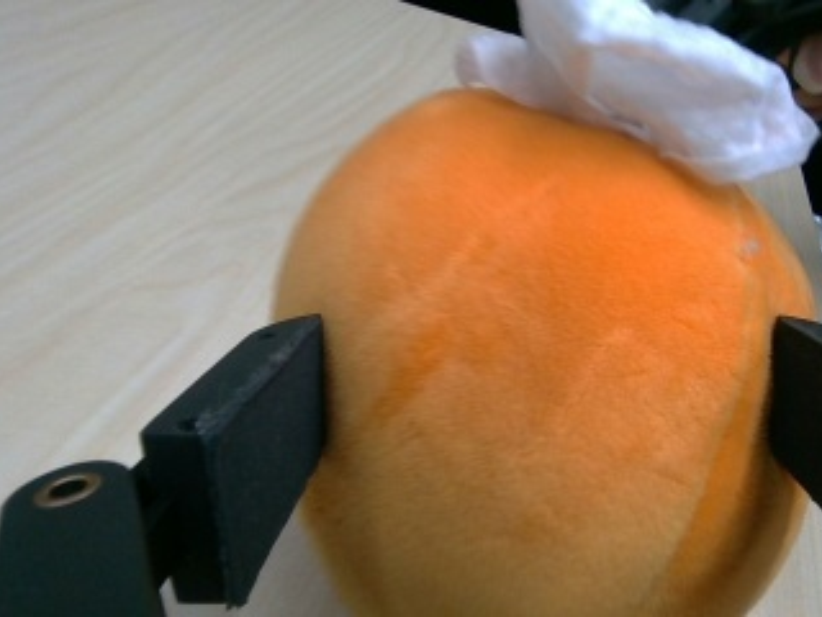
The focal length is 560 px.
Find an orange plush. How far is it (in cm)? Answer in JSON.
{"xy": [550, 286], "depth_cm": 9.3}
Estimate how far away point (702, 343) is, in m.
0.083
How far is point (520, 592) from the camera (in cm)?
7.6
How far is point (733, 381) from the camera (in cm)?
8.4
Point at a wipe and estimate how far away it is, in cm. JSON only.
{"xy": [615, 65], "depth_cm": 9.4}
